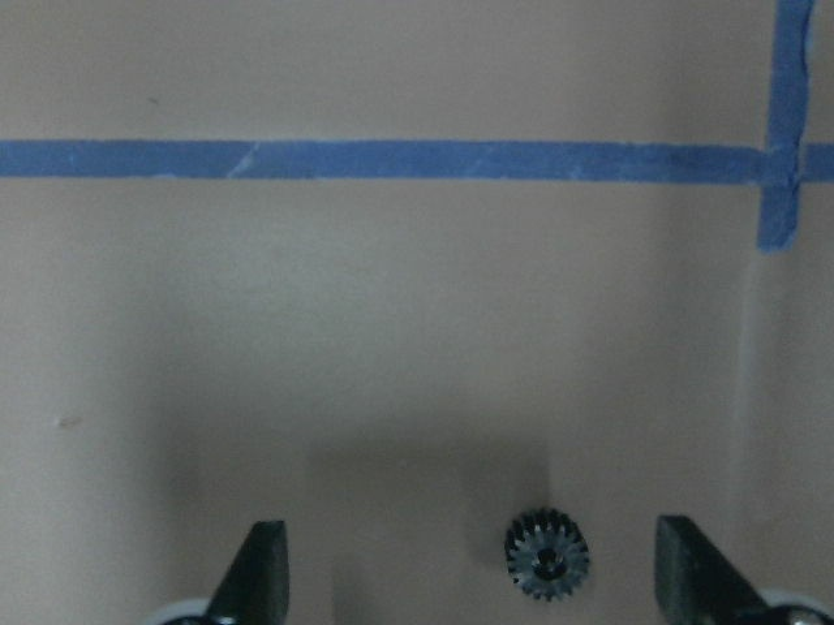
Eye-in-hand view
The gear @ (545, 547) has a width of 2.2 centimeters.
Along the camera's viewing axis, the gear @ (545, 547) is 16.4 centimeters out.
